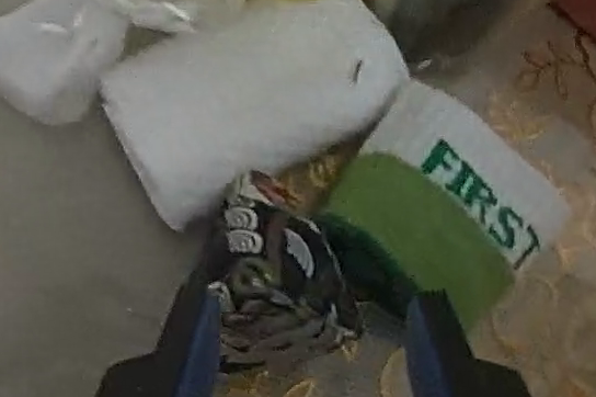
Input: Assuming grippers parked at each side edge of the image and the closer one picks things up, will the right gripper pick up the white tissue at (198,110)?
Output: no
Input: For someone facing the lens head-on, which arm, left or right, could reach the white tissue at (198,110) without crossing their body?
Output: right
